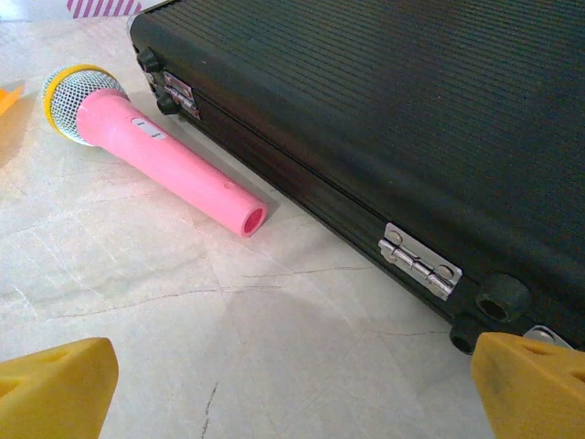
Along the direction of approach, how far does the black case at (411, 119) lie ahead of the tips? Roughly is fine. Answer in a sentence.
Along where the gripper points, the separation between its tips and the black case at (411, 119) is 7 cm.
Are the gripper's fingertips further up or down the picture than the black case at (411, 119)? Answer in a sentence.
The gripper's fingertips are further down in the picture.
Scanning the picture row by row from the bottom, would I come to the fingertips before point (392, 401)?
No.
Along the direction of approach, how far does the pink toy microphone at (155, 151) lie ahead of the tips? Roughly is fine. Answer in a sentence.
Along where the gripper points, the separation between its tips and the pink toy microphone at (155, 151) is 13 cm.
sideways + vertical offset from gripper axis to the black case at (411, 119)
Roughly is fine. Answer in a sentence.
It's 5 cm right and 5 cm up in the gripper's frame.
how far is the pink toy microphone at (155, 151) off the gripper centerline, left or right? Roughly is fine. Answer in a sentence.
Compared with the fingertips, the pink toy microphone at (155, 151) sits off to the side by 8 cm left.
